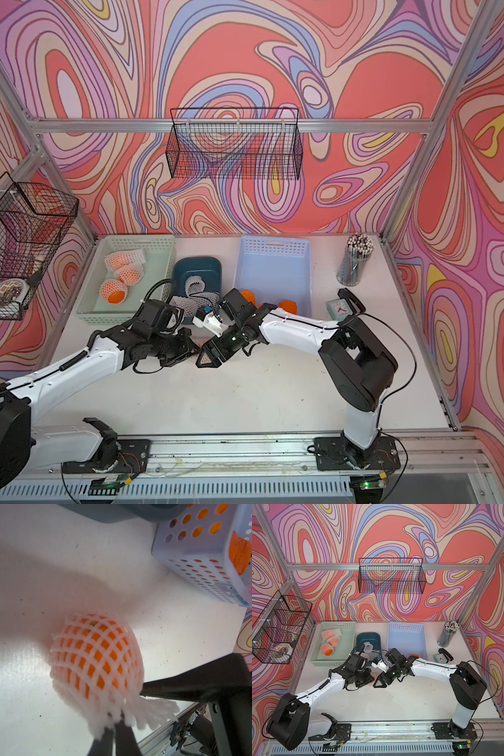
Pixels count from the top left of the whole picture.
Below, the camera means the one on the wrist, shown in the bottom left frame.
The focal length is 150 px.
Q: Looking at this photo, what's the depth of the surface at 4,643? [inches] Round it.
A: 4 in.
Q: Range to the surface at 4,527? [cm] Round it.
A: 8 cm.
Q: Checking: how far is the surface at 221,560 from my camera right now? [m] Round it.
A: 0.13 m.
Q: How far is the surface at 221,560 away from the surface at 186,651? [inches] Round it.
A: 9 in.
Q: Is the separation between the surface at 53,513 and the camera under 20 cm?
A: Yep.
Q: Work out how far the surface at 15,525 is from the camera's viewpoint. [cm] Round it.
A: 9 cm.
